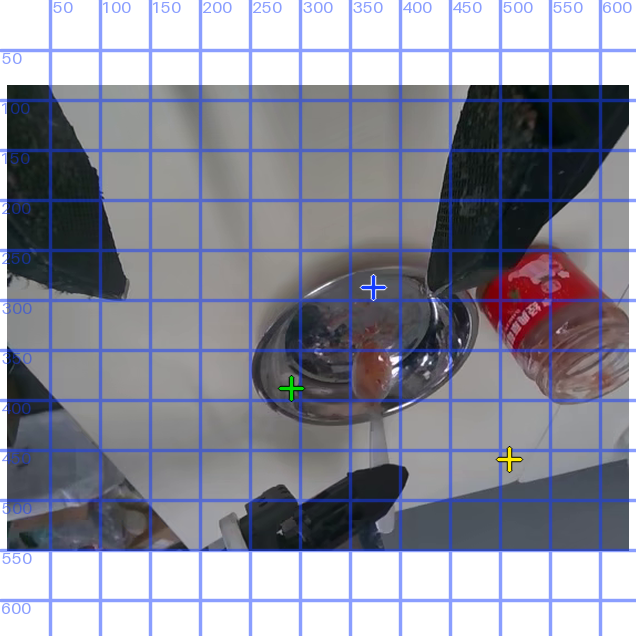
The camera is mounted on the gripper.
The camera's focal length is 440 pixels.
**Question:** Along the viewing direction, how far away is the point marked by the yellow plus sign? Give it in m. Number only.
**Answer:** 0.496

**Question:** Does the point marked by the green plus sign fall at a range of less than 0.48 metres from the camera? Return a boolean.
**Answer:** true

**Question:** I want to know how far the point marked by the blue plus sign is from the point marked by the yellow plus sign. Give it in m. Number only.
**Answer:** 0.354

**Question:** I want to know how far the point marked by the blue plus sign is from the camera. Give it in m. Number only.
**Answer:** 0.254

